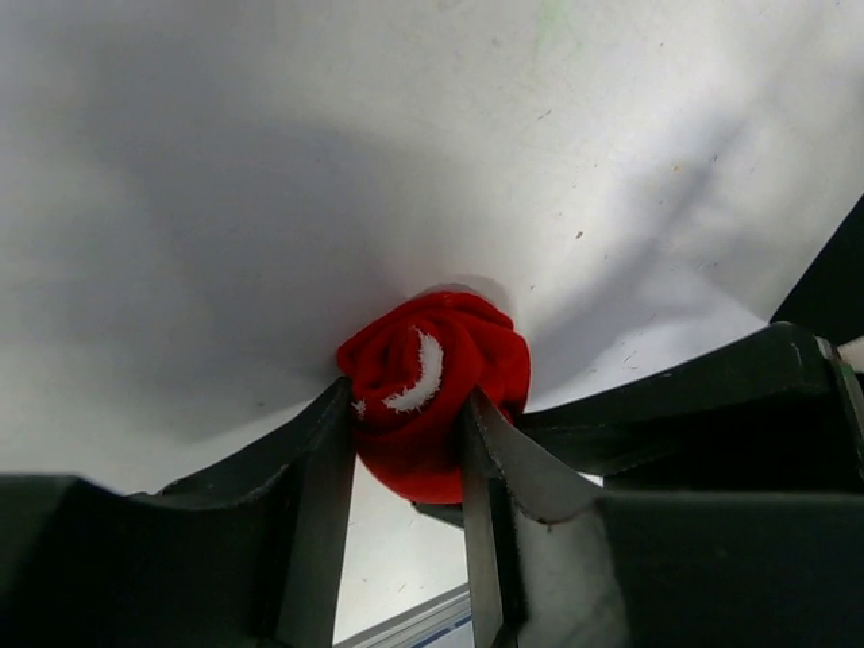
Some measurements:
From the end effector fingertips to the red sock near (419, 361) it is 0.020 m.
